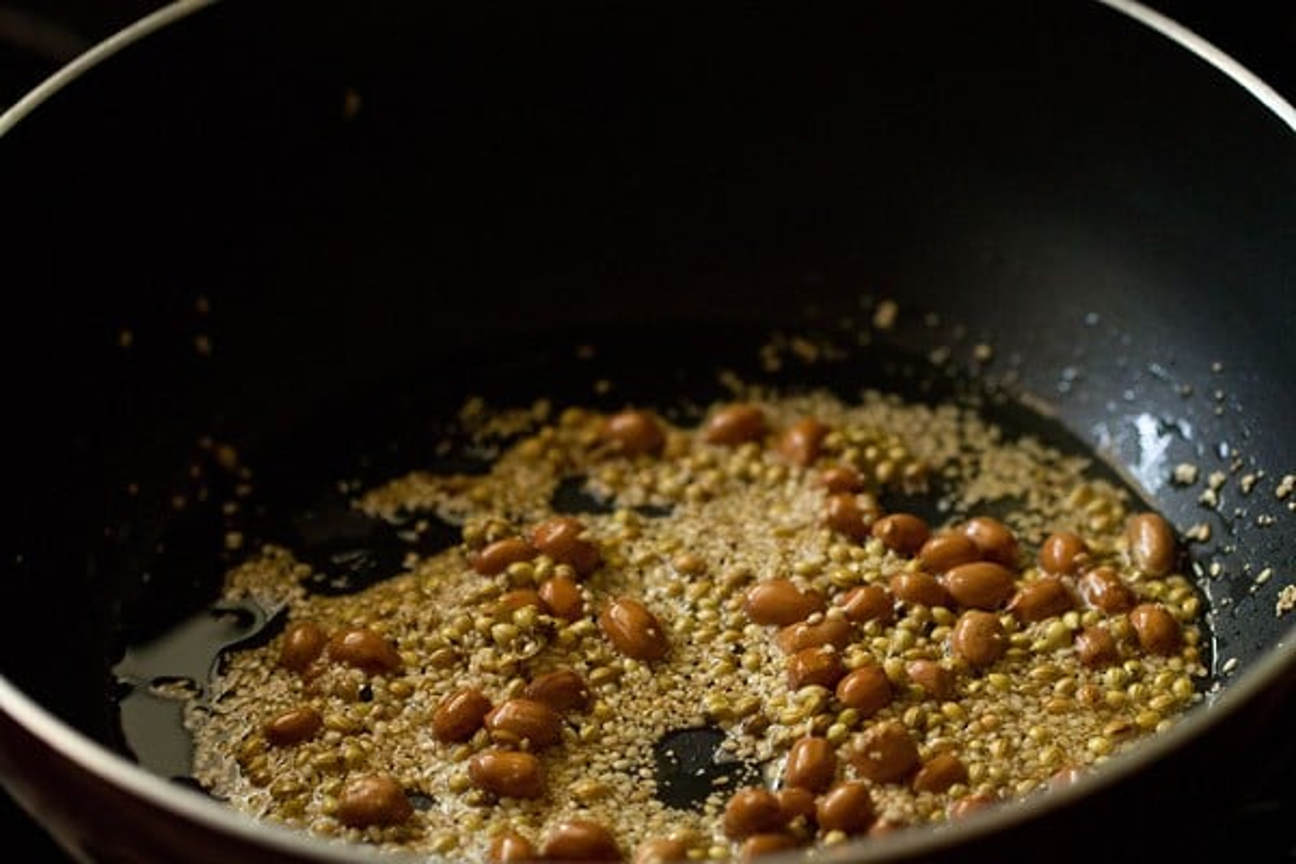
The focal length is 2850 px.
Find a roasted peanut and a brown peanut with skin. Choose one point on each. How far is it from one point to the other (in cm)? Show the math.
Roasted peanut: at (780, 601), depth ≈ 46.3 cm
Brown peanut with skin: at (979, 584), depth ≈ 46.6 cm
Gap across the image ≈ 3.3 cm
Depth gap = 46.6 − 46.3 = 0.3 cm
Distance = √(gap across the image² + depth gap²) = √(3.3² + 0.3²) = 3.3 cm
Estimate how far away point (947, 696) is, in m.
0.452
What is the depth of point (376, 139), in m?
0.519
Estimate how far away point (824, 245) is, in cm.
52.7
